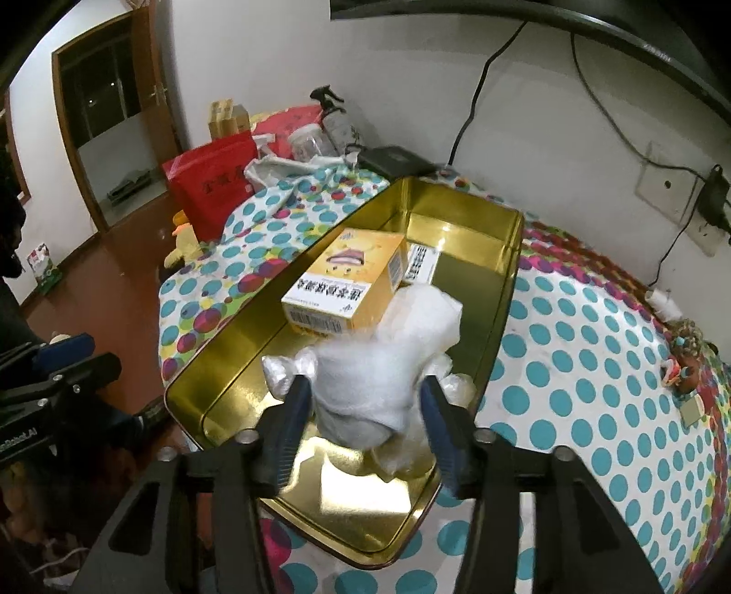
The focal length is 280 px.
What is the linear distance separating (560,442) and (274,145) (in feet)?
1.97

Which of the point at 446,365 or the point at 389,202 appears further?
the point at 389,202

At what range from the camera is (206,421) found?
6.40 inches

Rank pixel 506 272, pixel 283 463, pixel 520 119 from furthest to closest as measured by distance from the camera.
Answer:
pixel 520 119
pixel 506 272
pixel 283 463

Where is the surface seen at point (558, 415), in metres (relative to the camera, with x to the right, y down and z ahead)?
(0.149, 0.081, 0.167)

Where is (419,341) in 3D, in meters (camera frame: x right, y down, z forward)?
(0.031, 0.018, 0.156)

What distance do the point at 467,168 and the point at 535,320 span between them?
1.016ft

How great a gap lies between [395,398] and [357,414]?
19 millimetres

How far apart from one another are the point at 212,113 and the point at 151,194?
2.72 metres

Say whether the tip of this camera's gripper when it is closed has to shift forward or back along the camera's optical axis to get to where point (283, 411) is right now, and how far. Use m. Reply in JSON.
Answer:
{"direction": "back", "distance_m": 0.041}

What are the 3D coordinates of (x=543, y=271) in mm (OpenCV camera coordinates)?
(208, -45, 277)

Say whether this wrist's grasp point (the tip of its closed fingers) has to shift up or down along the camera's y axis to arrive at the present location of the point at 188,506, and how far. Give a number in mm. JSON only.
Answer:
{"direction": "down", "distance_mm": 17}

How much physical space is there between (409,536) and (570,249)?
0.39 m

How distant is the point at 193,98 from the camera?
999 millimetres

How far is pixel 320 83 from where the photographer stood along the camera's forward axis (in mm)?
490

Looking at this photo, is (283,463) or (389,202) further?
(389,202)

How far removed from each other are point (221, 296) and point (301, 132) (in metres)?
0.35

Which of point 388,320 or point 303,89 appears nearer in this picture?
point 388,320

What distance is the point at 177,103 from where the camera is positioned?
1.20 meters

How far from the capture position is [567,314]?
0.765 ft

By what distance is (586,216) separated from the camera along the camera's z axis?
0.990 feet

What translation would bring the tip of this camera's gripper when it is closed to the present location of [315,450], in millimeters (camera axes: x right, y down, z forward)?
(-32, 52, 31)

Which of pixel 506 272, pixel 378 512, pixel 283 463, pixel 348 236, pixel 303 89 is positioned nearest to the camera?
pixel 283 463

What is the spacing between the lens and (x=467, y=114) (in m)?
0.35

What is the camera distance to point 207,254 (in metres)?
0.30

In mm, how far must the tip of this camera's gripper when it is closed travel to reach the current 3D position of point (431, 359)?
47

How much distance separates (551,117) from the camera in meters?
0.26
